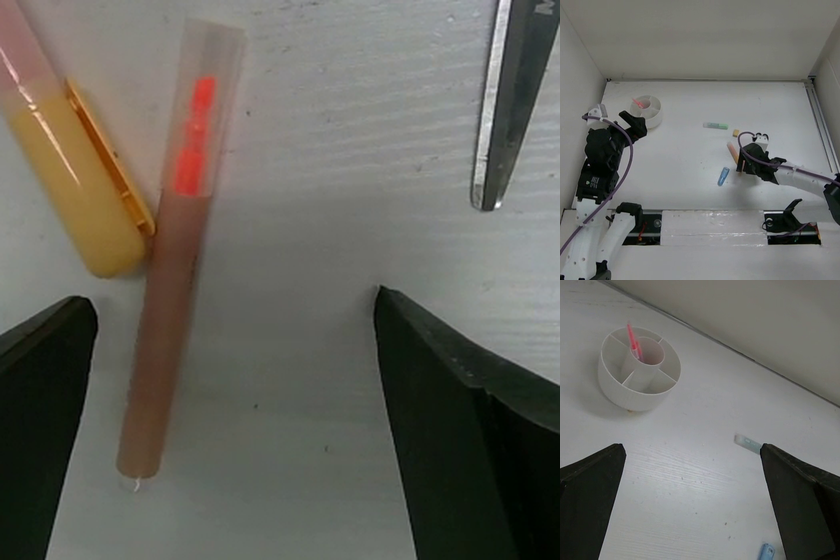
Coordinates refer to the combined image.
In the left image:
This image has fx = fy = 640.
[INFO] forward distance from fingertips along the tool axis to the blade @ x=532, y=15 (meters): 0.034
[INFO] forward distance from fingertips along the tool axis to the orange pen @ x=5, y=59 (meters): 0.043
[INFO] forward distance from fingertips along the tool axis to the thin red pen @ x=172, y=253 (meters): 0.010
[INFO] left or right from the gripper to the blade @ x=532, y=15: right
